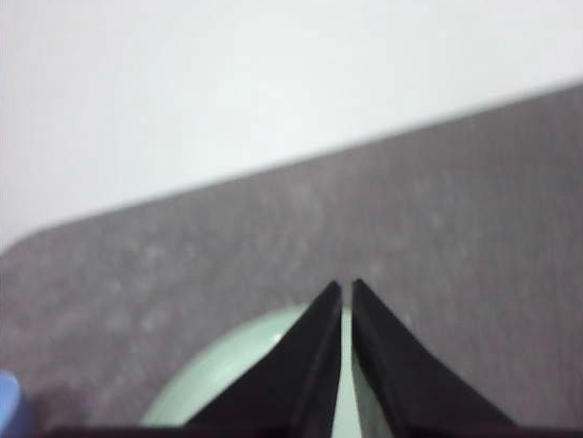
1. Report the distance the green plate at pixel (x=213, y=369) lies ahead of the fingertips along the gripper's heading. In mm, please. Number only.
203
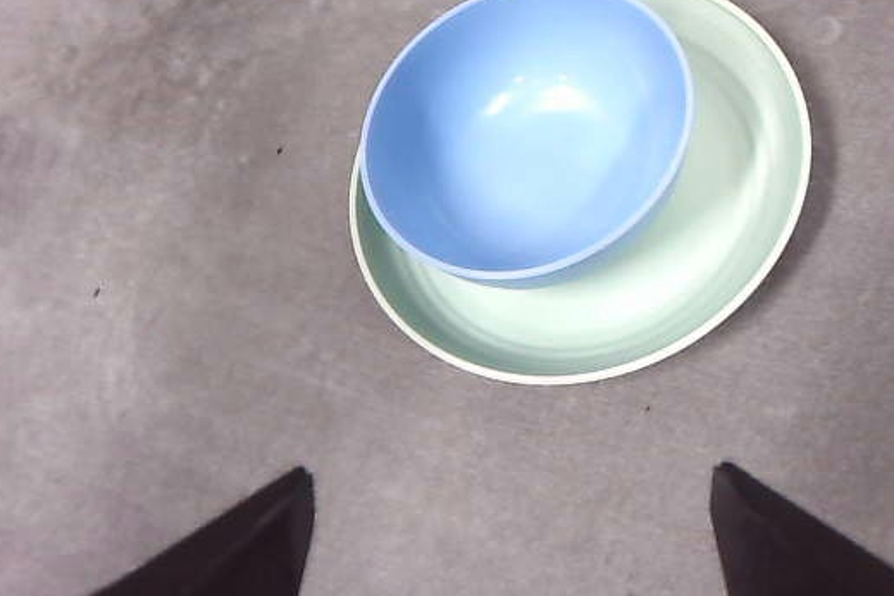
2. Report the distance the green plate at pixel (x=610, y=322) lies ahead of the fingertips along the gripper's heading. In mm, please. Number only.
193
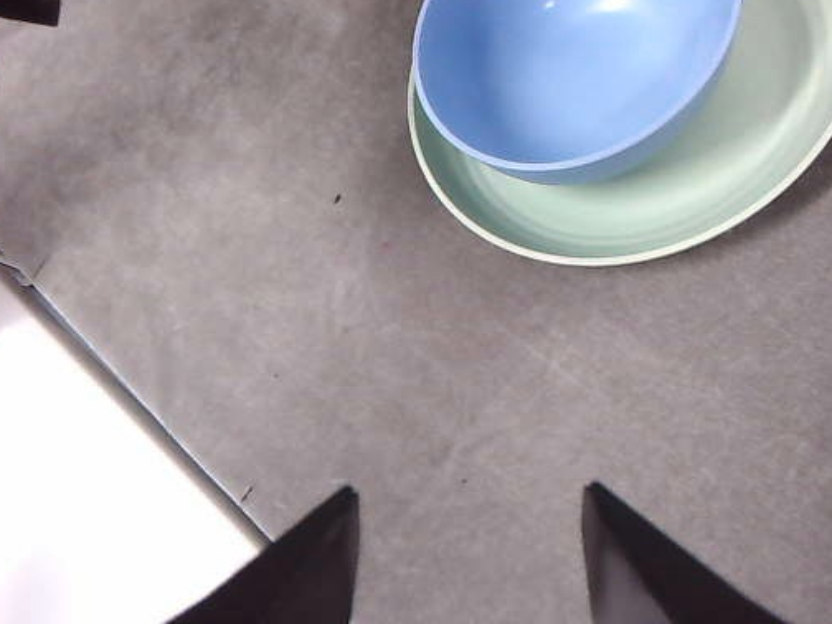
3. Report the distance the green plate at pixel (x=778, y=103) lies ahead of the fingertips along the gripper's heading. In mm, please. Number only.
221
